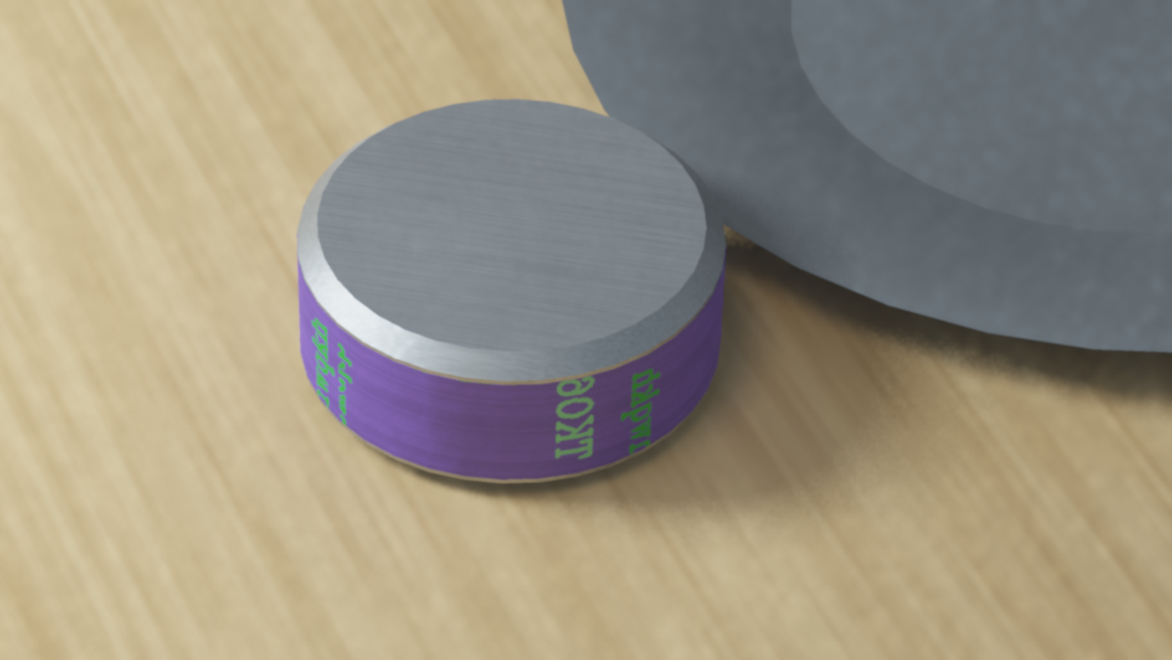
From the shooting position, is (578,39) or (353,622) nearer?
(353,622)

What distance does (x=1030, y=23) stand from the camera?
0.952 metres

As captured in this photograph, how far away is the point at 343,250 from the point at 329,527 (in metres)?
0.055

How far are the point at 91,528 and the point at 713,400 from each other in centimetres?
12.8

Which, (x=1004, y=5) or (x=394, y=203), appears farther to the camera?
(x=1004, y=5)

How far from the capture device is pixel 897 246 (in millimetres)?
881

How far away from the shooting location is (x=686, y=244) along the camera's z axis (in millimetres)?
846

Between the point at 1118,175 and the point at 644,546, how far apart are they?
0.150 meters

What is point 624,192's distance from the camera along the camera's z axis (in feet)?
2.812

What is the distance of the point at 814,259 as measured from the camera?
872mm

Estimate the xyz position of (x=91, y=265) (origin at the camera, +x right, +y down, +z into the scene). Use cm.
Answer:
(-10.2, -1.3, 89.0)

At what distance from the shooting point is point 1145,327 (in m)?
0.860

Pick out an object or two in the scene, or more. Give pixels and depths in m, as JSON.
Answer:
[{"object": "can", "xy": [510, 291], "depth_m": 0.834}]

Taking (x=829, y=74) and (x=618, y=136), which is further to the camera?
(x=829, y=74)

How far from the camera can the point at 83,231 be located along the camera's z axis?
0.898 m

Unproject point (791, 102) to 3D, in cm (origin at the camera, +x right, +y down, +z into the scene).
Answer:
(4.4, -4.9, 92.5)

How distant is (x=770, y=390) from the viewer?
86.6cm

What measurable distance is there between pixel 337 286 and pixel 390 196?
28mm
